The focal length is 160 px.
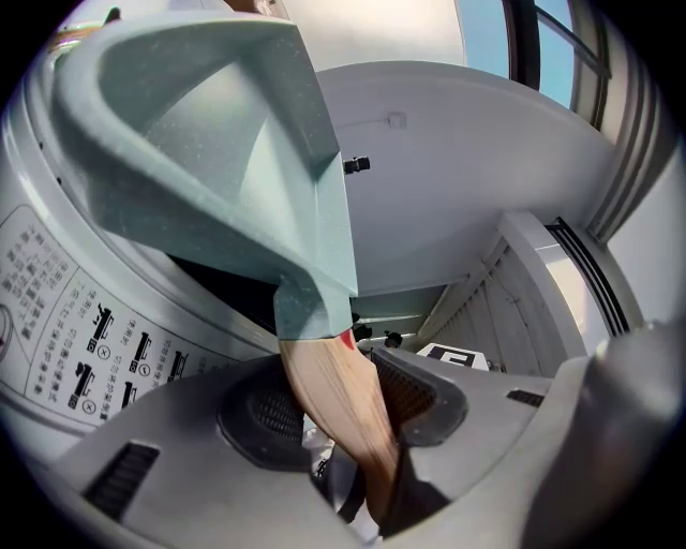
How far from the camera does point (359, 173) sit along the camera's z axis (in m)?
1.04

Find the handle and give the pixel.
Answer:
(332,397)

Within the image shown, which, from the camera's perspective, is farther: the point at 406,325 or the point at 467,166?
the point at 406,325

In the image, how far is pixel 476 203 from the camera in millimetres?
1181

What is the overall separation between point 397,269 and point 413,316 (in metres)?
2.57

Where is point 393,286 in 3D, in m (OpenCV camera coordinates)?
(0.735, 0.191, 2.253)

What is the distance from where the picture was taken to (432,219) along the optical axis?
1.35 meters

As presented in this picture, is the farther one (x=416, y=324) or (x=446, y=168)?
(x=416, y=324)

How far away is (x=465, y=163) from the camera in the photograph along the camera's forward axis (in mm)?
915

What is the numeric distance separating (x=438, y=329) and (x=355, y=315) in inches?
99.38

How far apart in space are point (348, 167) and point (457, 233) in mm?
1664

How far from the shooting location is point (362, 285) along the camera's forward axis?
219.4cm

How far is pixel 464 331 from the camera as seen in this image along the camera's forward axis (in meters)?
2.68

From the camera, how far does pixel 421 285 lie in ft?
7.43

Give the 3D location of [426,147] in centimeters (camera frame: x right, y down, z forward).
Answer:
(56.8, -85.9, 86.6)

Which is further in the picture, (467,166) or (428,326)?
(428,326)

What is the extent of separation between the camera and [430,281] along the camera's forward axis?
7.196ft

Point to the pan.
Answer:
[214,139]

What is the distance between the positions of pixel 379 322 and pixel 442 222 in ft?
10.50
